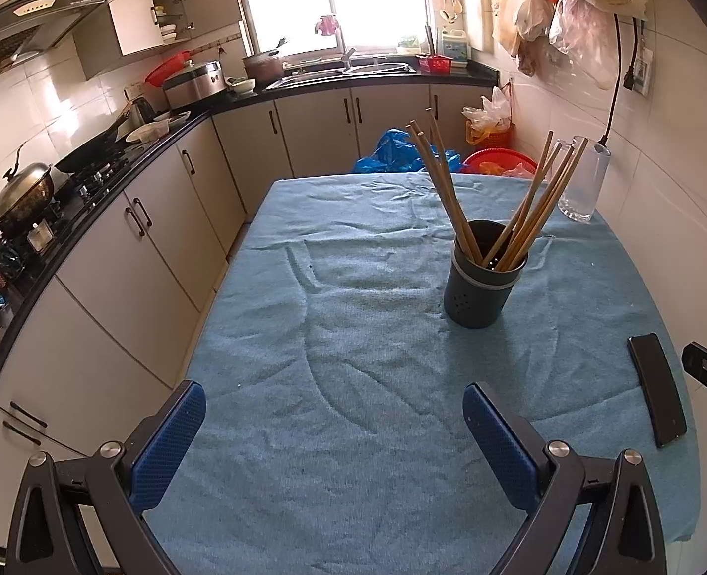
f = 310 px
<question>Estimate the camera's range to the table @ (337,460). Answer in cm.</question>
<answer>25.5</answer>
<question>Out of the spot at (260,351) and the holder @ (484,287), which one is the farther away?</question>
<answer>spot at (260,351)</answer>
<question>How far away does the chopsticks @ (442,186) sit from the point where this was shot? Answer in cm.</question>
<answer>26.4</answer>
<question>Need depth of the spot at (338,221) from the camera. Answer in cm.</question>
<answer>50.3</answer>
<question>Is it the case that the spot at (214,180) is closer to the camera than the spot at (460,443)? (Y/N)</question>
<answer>N</answer>
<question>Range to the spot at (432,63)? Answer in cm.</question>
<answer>114.8</answer>
